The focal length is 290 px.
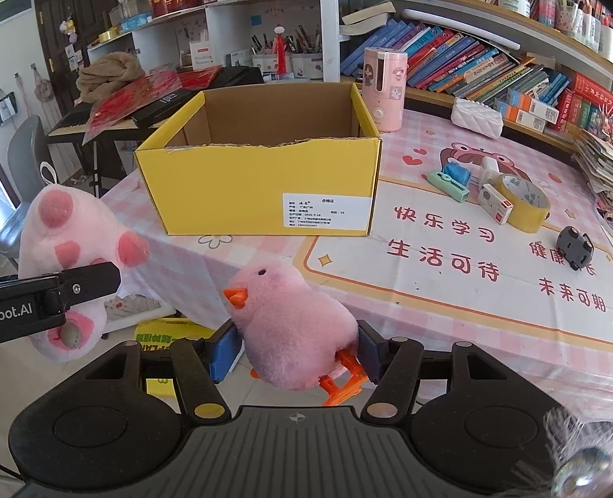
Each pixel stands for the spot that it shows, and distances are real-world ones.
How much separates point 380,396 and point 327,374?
0.054 meters

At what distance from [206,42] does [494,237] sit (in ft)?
3.318

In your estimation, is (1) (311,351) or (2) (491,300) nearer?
(1) (311,351)

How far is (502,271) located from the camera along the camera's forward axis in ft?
0.930

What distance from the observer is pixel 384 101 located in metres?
0.487

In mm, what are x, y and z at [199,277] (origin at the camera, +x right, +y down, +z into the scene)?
(-132, 35, 346)

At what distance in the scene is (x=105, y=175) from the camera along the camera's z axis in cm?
191.4

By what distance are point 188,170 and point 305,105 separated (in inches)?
9.59

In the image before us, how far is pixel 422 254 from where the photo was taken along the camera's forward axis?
0.997 ft

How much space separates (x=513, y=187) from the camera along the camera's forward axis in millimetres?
365

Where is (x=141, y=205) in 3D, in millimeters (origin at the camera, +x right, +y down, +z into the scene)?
(-243, -66, 382)

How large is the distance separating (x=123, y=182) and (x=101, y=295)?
40.8cm

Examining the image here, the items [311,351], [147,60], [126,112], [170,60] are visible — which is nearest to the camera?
[311,351]

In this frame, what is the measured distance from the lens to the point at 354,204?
29.2cm

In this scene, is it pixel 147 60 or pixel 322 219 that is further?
pixel 147 60

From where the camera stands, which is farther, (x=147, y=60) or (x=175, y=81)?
(x=147, y=60)

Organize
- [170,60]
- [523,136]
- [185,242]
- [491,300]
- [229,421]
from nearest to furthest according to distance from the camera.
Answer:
1. [229,421]
2. [491,300]
3. [185,242]
4. [523,136]
5. [170,60]

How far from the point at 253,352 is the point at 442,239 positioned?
0.279 meters

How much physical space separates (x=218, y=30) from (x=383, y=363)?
1.053 m

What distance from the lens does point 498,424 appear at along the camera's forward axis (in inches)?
1.74

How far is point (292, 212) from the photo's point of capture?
30.3 centimetres

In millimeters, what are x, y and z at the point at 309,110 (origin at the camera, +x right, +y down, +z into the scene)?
(5, -217, 424)

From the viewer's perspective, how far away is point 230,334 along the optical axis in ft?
0.371
